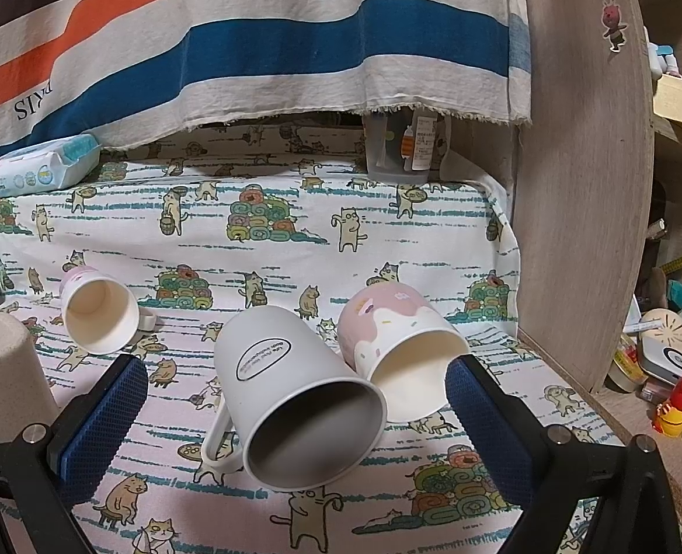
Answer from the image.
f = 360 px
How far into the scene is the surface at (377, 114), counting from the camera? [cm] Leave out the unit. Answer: 36.0
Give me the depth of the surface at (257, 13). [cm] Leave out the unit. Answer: 28.8
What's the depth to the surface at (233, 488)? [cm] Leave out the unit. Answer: 18.0
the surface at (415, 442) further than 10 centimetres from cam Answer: yes
